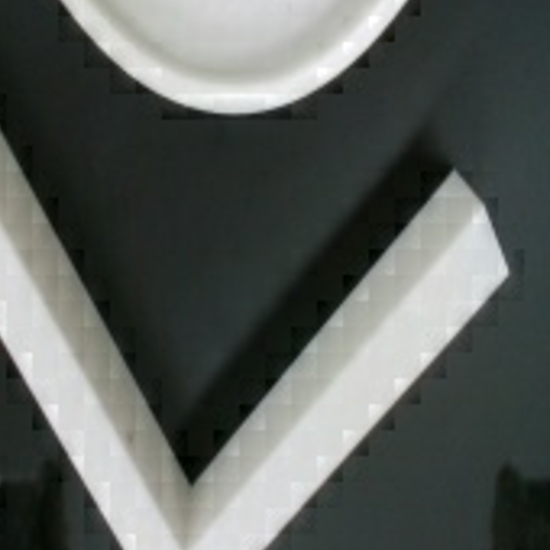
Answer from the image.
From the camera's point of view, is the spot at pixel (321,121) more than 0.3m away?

no

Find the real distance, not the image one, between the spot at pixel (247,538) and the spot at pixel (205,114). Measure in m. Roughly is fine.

0.11

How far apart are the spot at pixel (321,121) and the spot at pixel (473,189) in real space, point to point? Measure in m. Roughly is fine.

0.07

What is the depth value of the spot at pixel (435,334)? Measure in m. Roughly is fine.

0.21

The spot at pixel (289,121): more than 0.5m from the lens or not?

no

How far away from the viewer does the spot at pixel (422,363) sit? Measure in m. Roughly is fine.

0.21

